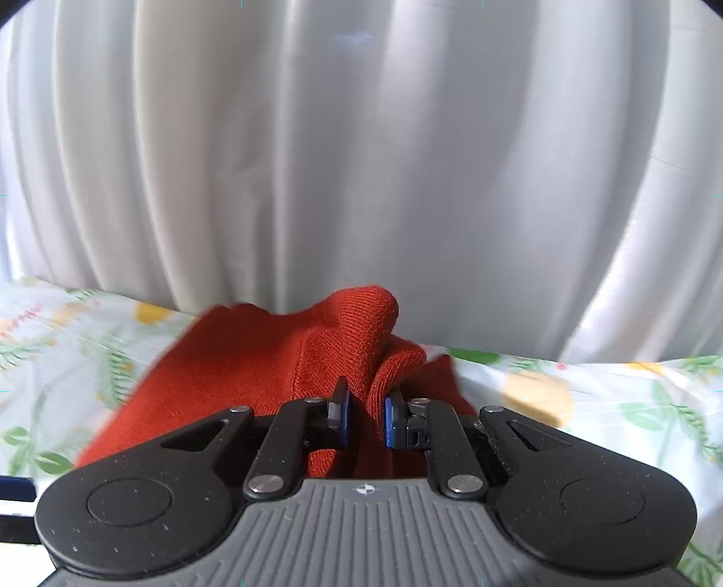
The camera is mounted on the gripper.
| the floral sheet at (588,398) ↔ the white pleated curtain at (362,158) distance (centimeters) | 29.2 |
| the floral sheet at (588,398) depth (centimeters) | 23.9 |
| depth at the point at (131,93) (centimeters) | 24.9 |
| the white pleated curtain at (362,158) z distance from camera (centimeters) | 28.6 |
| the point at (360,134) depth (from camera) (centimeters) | 27.2 |
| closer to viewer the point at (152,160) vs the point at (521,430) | point at (521,430) |
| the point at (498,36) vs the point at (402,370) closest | point at (402,370) |
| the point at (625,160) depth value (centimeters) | 22.0 |
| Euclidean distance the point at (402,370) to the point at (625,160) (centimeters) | 28.9 |
